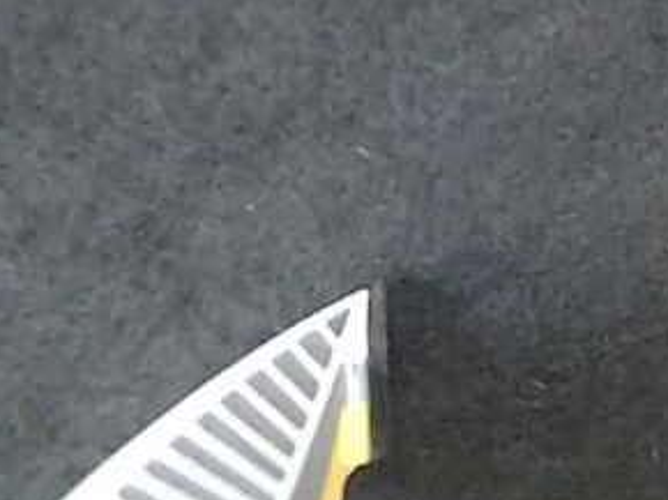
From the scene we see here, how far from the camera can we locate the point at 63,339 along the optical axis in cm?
12.9

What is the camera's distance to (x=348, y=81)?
0.119 metres

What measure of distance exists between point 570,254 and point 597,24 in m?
0.026

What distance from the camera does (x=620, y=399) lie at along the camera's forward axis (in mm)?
122

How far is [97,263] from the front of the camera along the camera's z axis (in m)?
0.127

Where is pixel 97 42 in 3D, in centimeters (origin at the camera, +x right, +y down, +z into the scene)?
(-2.7, -2.4, 12.1)

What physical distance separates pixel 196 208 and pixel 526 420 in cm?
4.6

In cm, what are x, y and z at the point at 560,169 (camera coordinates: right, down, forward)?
(2.6, -0.9, 11.7)

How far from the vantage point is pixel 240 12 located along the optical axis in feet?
0.389

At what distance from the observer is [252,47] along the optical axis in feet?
0.391

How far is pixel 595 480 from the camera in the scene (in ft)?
0.409

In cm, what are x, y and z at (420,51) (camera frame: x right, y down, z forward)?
(1.0, -2.2, 11.7)

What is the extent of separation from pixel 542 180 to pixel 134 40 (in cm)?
4.9

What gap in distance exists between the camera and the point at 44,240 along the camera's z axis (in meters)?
0.127

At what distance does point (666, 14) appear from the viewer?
4.43 inches

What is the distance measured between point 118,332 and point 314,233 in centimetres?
2.6

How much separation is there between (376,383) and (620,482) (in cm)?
3.3
